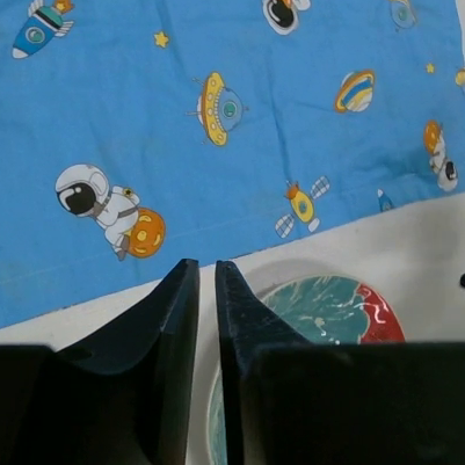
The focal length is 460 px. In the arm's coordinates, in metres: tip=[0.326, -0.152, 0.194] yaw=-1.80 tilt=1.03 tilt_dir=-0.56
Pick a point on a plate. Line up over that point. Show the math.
Plate: at (333, 310)
Where the gripper would land: (90, 257)
Gap right in the image ≈ 0.207 m
Gap up in the image ≈ -0.050 m
Image right, in the arm's axes = (cos(yaw), sin(yaw)) = (cos(-1.80), sin(-1.80)) = (-0.227, -0.974)
Image up, in the arm's axes = (-sin(yaw), cos(yaw)) = (0.974, -0.227)
Move = gap right * image right + gap up * image up = 0.207 * (-0.227, -0.974) + (-0.050) * (0.974, -0.227) = (-0.096, -0.190) m
Goal = tip + move = (0.326, -0.152) + (-0.096, -0.190) = (0.230, -0.342) m
Distance to move = sqrt((-0.096)^2 + (-0.190)^2) = 0.213 m
Already lined up (within 0.02 m)? 0.213 >= 0.02, so no
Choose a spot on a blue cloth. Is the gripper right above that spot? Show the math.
Blue cloth: at (220, 72)
Where the gripper would land: (90, 257)
Gap right in the image ≈ 0.099 m
Gap up in the image ≈ 0.144 m
Image right, in the arm's axes = (cos(yaw), sin(yaw)) = (cos(-1.80), sin(-1.80)) = (-0.227, -0.974)
Image up, in the arm's axes = (-sin(yaw), cos(yaw)) = (0.974, -0.227)
Move = gap right * image right + gap up * image up = 0.099 * (-0.227, -0.974) + 0.144 * (0.974, -0.227) = (0.118, -0.129) m
Goal = tip + move = (0.326, -0.152) + (0.118, -0.129) = (0.444, -0.281) m
Distance to move = sqrt(0.118^2 + (-0.129)^2) = 0.175 m
Lined up (within 0.02 m)? 0.175 >= 0.02, so no
